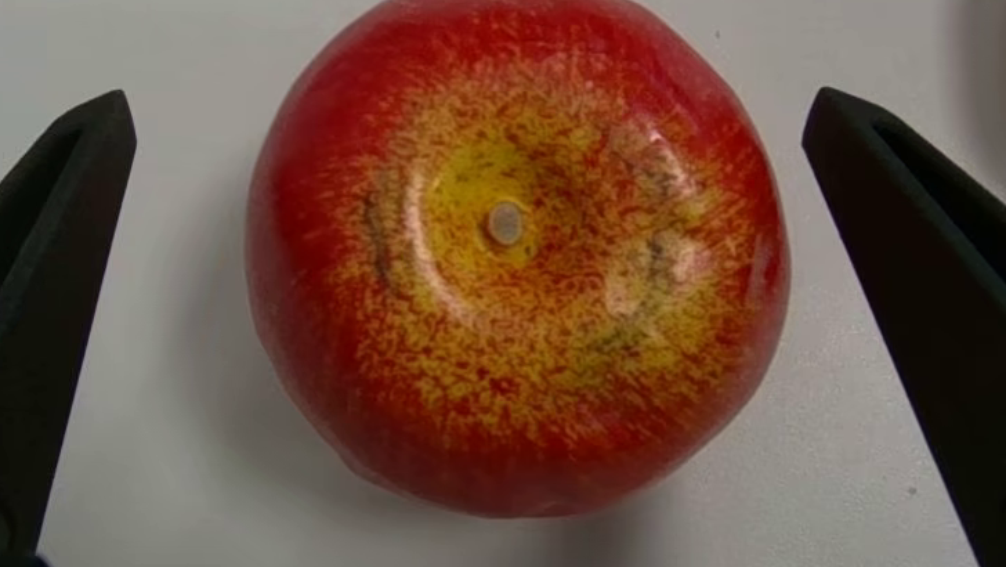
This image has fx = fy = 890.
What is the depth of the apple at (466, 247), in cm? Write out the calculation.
True span ≈ 6.5 cm
Endpoints: (246, 247), (786, 247)
Apparent span = 786 − 246 = 540 px
Distance from the camera = focal length × true span ÷ apparent span = 890 × 6.5 ÷ 540 = 10.7 cm
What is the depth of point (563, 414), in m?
0.104
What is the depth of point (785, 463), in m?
0.158
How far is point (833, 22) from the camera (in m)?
0.188
